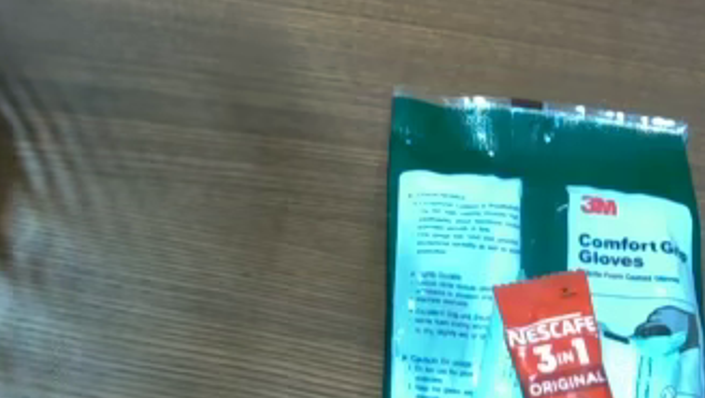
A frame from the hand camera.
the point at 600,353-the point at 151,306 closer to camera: The point at 600,353.
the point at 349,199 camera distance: 11.8 inches.
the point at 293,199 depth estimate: 11.7 inches.
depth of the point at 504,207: 11.3 inches.
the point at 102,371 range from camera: 10.3 inches.
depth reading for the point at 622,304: 10.8 inches.
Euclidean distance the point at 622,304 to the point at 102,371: 8.0 inches.
